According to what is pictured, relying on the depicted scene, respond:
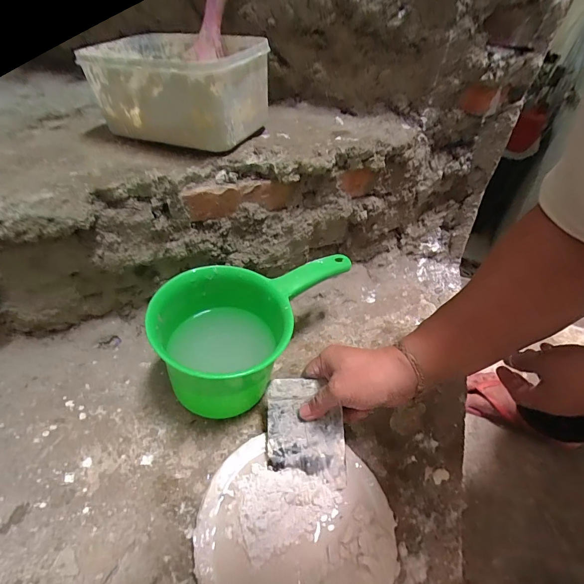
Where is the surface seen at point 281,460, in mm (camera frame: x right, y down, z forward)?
(-11, 172, 362)

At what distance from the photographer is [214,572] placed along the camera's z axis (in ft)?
0.98

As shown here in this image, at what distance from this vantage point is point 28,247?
356 millimetres

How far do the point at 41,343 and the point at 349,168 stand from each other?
1.454ft

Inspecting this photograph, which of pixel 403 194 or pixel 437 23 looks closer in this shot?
pixel 437 23

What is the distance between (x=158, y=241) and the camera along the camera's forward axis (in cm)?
41.0

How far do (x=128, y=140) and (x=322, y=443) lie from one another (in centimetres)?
41.5

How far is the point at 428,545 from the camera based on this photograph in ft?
1.09

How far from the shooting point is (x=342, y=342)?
50.1cm

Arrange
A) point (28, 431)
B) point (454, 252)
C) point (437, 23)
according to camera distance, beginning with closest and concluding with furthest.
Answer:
point (28, 431), point (437, 23), point (454, 252)

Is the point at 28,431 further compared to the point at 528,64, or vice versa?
the point at 528,64

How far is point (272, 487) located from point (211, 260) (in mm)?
269

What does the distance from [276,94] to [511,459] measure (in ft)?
2.41

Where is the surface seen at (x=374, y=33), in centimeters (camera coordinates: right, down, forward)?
(10.4, -32.4, 44.2)

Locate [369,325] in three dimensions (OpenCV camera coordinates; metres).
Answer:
(0.114, 0.049, 0.519)

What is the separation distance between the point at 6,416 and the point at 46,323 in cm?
10.7

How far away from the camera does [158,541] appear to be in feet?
1.05

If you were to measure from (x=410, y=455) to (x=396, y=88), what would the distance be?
1.532 feet

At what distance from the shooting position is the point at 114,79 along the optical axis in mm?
372

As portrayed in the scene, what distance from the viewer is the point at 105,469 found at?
14.18 inches

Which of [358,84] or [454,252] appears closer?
[358,84]

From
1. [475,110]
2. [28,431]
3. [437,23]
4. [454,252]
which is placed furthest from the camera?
[454,252]

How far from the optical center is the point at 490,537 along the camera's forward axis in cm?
54.6
